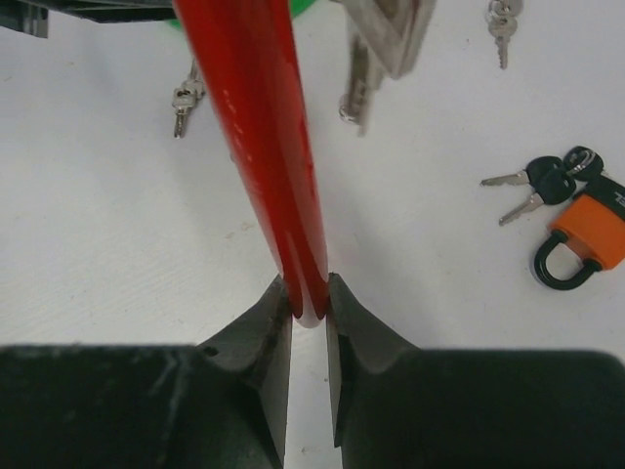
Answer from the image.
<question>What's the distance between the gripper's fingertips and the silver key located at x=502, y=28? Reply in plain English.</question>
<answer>Right now, the silver key located at x=502, y=28 is 262 mm from the gripper tips.</answer>
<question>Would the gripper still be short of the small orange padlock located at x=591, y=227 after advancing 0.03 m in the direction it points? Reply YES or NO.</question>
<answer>YES.</answer>
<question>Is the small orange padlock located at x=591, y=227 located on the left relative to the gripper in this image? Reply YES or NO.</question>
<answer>NO.</answer>
